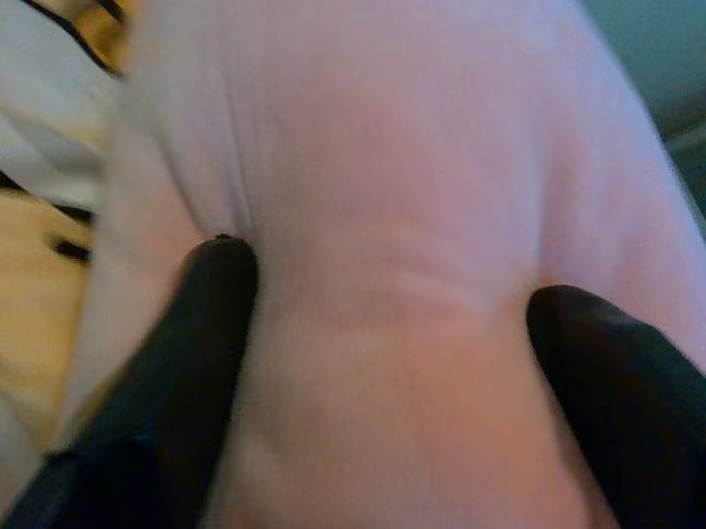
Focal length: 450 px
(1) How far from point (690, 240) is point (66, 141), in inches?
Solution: The distance is about 6.9 in.
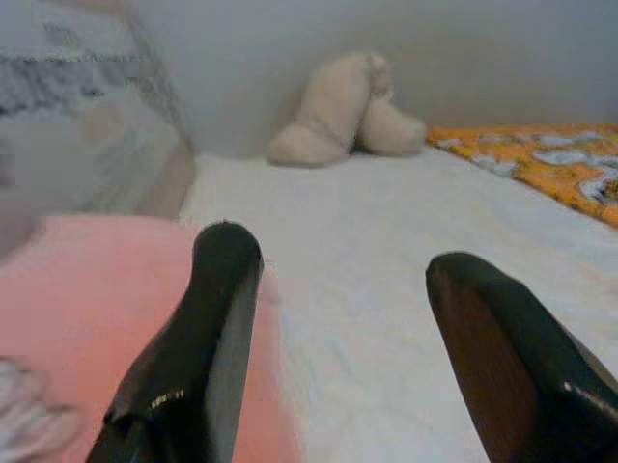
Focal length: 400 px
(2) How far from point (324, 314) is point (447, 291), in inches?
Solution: The distance is about 16.2 in.
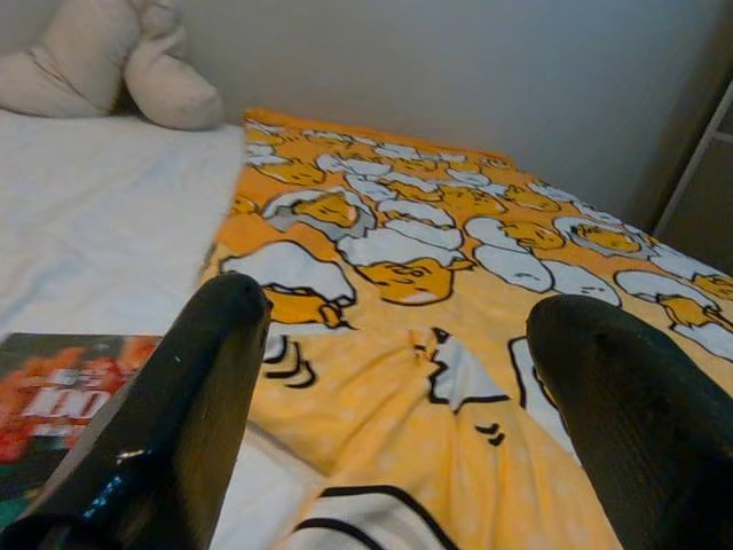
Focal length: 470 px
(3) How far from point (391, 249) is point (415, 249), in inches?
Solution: The distance is about 1.5 in.
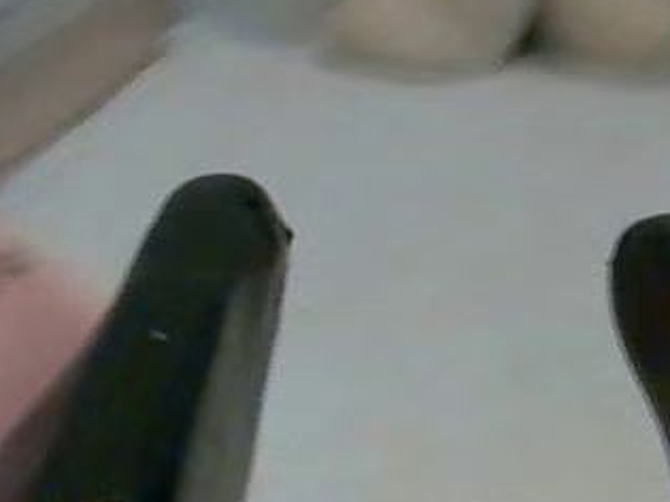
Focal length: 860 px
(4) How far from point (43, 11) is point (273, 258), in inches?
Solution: The distance is about 33.1 in.
